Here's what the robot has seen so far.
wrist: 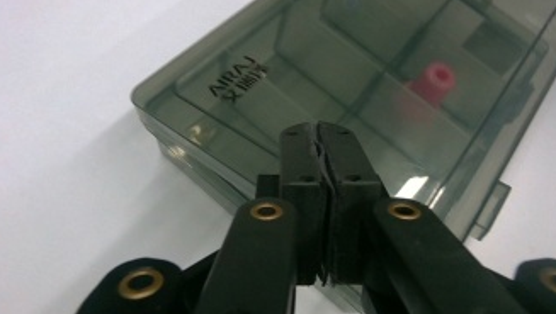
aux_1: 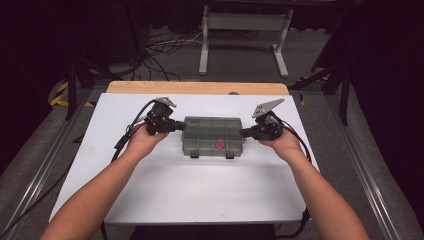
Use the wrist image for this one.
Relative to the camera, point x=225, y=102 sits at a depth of 16.5cm.
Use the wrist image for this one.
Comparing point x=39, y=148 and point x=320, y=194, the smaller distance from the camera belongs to point x=320, y=194.
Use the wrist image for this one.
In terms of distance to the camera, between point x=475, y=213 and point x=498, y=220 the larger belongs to point x=498, y=220.
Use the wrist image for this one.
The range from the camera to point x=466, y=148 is 18.4cm.
